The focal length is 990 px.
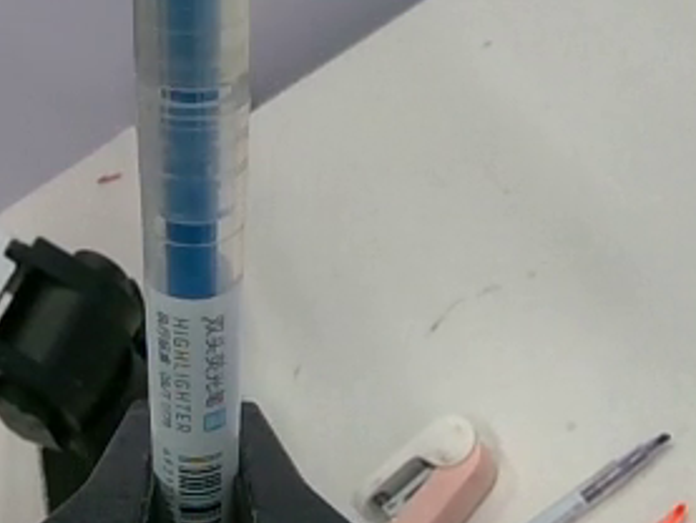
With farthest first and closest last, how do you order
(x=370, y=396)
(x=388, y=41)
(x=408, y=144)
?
(x=388, y=41) > (x=408, y=144) > (x=370, y=396)

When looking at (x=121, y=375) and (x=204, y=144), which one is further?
(x=121, y=375)

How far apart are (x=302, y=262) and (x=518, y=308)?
146 millimetres

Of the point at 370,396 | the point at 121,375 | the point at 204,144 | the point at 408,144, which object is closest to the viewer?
the point at 204,144

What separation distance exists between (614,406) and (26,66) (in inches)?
18.66

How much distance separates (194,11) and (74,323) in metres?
0.394

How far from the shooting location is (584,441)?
1.498 ft

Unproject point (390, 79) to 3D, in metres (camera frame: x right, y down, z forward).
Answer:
(0.026, -0.122, 0.675)

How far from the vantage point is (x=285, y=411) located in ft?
1.771

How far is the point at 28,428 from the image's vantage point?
1.567ft

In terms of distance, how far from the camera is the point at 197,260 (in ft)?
0.306

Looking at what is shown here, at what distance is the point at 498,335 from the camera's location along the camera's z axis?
51.1 centimetres

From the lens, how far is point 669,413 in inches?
17.64

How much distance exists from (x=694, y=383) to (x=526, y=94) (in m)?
0.223

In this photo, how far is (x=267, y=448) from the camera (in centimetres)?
11.8

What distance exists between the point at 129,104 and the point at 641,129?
1.250ft

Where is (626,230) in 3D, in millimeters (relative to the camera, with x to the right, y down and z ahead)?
(137, -15, 517)

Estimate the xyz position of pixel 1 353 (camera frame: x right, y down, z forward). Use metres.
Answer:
(-0.160, 0.042, 0.438)

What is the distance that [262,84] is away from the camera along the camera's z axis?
0.773m

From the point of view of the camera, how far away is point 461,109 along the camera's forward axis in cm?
62.5

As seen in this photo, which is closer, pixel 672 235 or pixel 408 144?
pixel 672 235

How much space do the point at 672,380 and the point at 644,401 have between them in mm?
15

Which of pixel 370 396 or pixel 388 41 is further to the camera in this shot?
pixel 388 41
